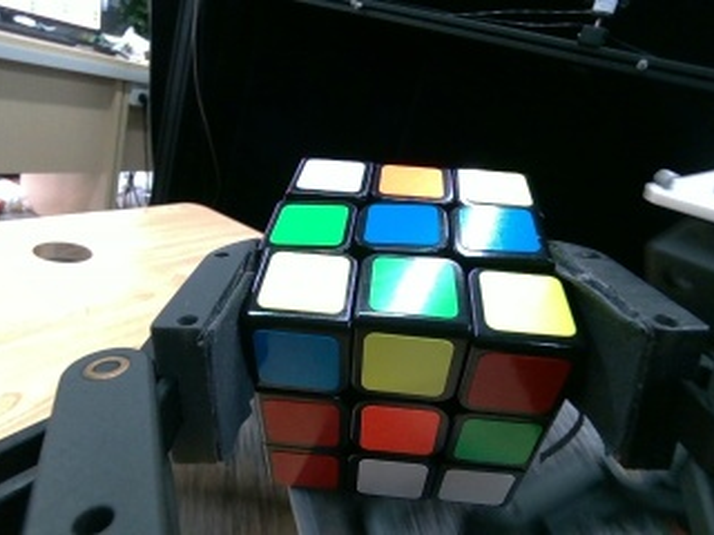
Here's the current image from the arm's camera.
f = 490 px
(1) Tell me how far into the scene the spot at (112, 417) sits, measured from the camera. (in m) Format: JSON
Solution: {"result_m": 0.06}
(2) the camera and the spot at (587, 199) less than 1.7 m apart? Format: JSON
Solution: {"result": true}
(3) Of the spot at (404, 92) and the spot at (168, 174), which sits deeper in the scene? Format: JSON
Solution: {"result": "spot at (168, 174)"}
